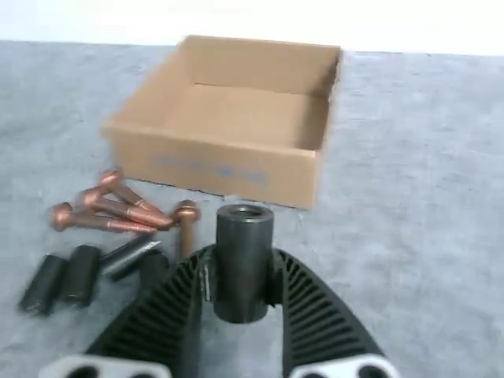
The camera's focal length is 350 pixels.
[request] With respect to the picture, does the cardboard box near 228,118 head down or up to reach the bolt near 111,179?
[reply] down
[request] To place the cardboard box near 228,118 at the bolt, which direction across the image would it travel, left or right?
[reply] left
[request] The gripper's maximum opening is 90mm. Is the cardboard box near 228,118 narrow enough to go between the fingers? Reply YES or NO.
[reply] NO
